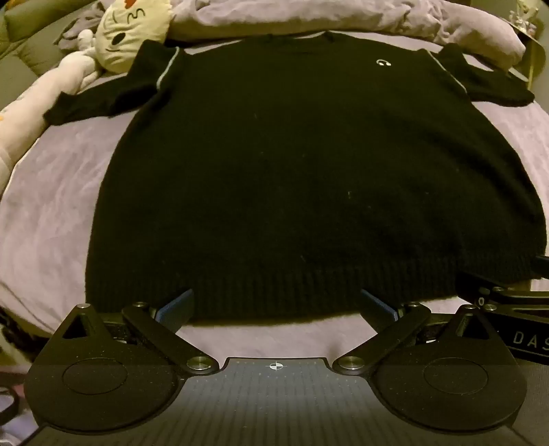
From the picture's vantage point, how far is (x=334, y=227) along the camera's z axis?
21.6cm

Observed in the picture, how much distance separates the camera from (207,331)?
0.20 metres

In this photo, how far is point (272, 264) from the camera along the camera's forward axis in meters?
0.21

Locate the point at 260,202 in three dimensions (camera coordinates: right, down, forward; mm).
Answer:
(-13, -22, 238)

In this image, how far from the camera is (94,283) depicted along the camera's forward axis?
20.6 centimetres

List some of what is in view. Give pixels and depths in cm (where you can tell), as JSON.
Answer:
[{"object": "cream cat-face plush", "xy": [126, 31], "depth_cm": 45.5}, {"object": "black knit short-sleeved sweater", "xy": [308, 164], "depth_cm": 25.2}, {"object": "lilac bed sheet", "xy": [51, 213]}, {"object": "small white logo", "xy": [384, 62], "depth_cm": 40.4}]

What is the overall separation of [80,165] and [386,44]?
27.14 inches

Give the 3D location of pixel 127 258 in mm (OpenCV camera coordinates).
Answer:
(-144, 32, 219)

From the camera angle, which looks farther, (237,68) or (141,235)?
(237,68)

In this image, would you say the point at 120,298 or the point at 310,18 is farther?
the point at 310,18

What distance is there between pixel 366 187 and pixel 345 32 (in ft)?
1.95

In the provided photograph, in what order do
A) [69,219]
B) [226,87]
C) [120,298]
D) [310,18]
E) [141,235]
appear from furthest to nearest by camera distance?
[310,18]
[226,87]
[69,219]
[141,235]
[120,298]

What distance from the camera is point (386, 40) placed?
0.51 m

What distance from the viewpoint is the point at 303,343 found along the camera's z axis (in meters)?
0.19

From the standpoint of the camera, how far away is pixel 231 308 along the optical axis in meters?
0.20

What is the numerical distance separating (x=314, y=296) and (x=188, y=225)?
131 mm

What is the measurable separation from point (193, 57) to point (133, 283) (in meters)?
0.50

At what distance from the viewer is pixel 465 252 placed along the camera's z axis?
0.639ft
